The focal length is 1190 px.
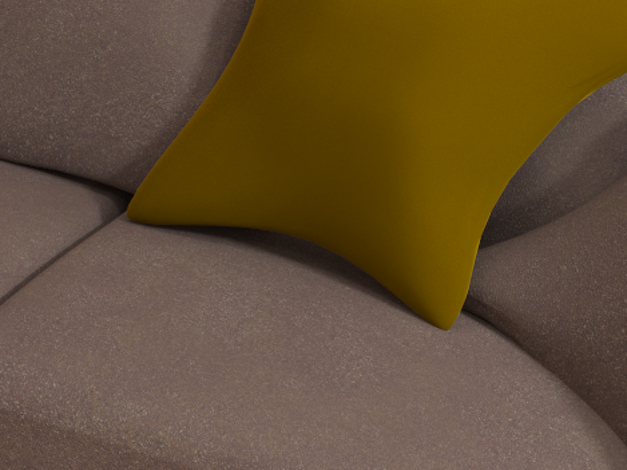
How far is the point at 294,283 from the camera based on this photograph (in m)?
1.59

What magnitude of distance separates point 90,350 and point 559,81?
712 millimetres

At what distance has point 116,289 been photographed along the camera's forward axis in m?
1.46

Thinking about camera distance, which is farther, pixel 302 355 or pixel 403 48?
pixel 403 48

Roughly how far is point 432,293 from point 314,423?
340 millimetres

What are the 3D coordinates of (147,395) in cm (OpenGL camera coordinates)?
(-17, -16, -122)

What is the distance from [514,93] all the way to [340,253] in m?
0.31

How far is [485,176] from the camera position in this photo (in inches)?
61.4

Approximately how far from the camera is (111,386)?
1.22 m

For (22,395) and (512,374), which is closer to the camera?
(22,395)

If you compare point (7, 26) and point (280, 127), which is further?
point (7, 26)

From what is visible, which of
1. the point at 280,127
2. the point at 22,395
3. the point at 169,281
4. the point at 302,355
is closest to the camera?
the point at 22,395

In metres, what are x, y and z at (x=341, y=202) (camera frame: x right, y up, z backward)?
(0.04, 0.04, -1.58)

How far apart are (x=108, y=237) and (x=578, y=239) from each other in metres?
0.63

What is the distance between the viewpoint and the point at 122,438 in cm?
119

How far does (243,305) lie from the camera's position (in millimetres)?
1472

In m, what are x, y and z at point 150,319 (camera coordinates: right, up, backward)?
(-0.19, -0.10, -1.38)

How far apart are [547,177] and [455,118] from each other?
248 mm

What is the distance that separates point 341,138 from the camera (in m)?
1.58

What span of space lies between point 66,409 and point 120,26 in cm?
81

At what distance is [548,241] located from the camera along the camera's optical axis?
1562 mm

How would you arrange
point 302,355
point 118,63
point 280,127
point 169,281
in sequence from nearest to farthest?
point 302,355 < point 169,281 < point 280,127 < point 118,63

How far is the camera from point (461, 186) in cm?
155
